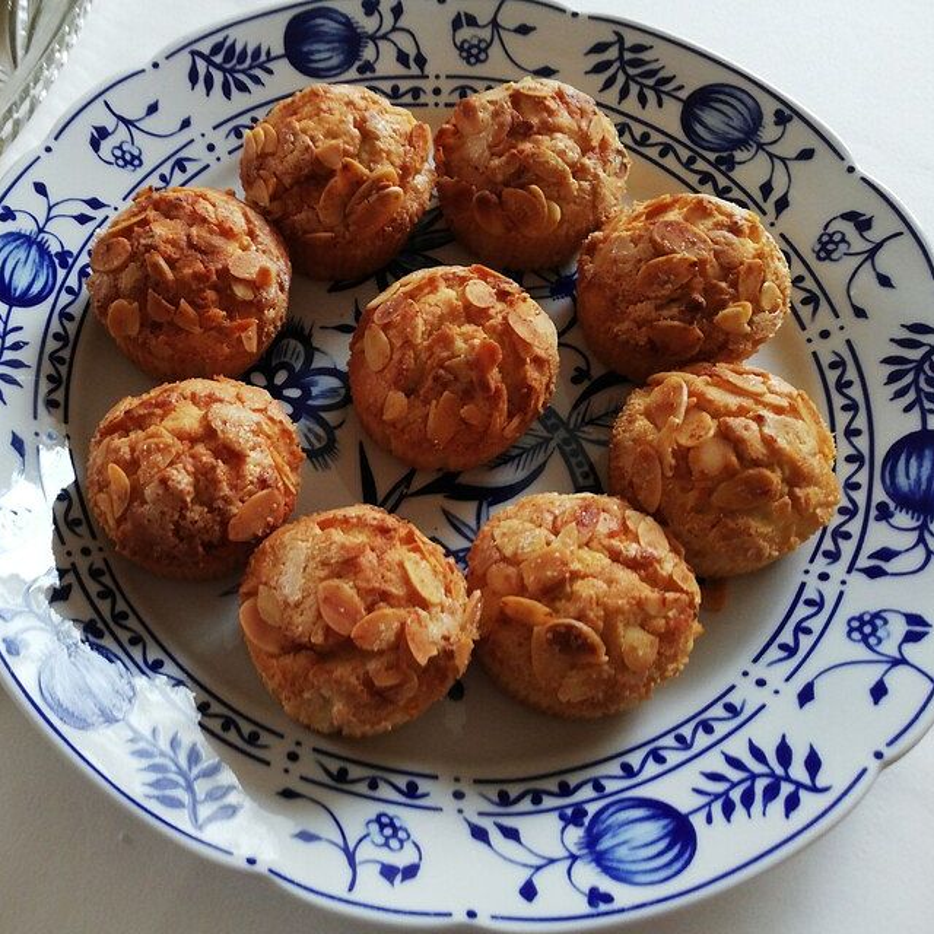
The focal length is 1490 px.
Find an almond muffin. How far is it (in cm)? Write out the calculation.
Location: (356, 620)
Endpoints: (251, 565), (461, 673)
Apparent span = √((461 − 251)² + (673 − 565)²) = 236 px
Actual span ≈ 7.1 cm
Distance from the camera = focal length × actual span / apparent span = 1490 × 7.1 / 236 = 44.8 cm
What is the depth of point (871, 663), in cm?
46.5
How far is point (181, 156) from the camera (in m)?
0.557
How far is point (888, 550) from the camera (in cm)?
48.6
